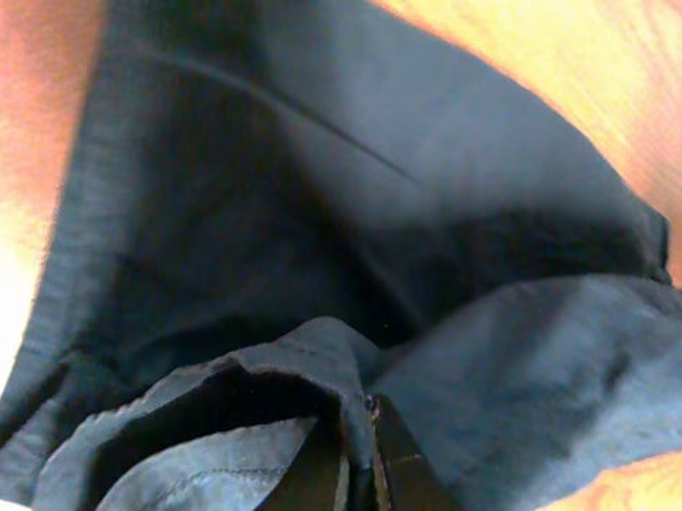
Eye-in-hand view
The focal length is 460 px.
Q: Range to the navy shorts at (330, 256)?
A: 25.6 cm
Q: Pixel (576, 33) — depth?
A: 34.7 cm
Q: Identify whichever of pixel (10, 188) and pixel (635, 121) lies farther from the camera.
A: Pixel (635, 121)
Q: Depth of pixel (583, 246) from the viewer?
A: 36.9 cm
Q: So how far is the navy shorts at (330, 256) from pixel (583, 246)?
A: 23.4 cm
